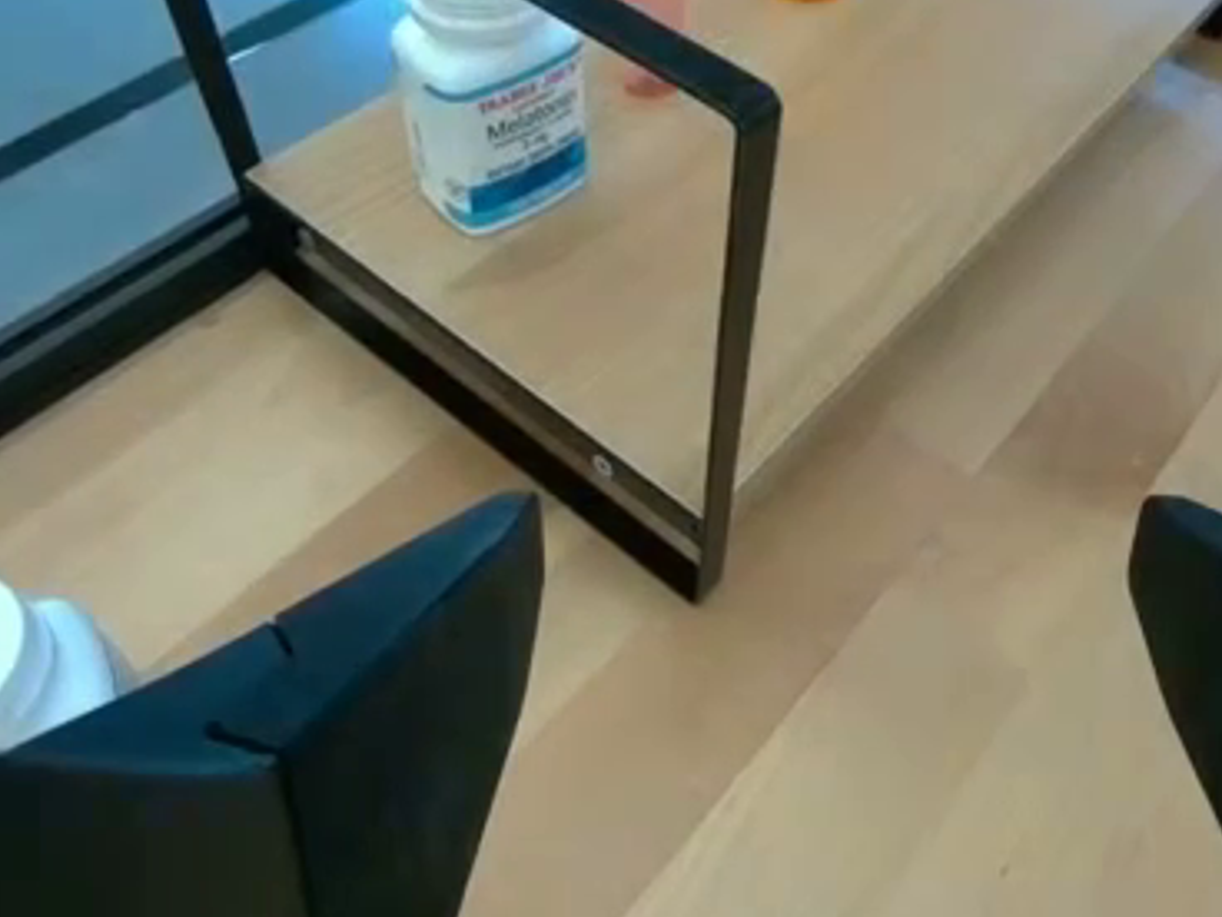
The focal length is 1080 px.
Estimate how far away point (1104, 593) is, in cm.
33.0
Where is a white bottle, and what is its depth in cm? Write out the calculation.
Pixel: (489, 61)
Endpoints: (403, 92), (579, 79)
Span in the image = √((579 - 403)² + (92 - 79)²) = 176 px
Actual span ≈ 5.0 cm
Distance from the camera = focal length × actual span / span in the image = 1080 × 5.0 / 176 = 30.7 cm
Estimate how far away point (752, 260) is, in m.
0.21
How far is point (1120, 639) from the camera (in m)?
0.32
